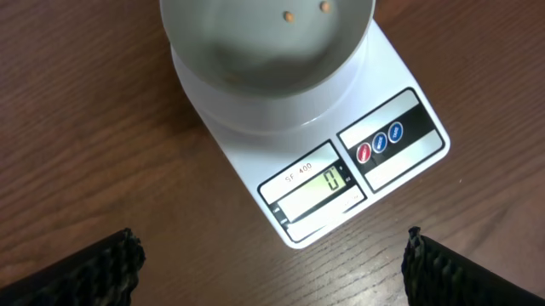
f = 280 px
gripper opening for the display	1.8 cm.
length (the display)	5.1 cm.
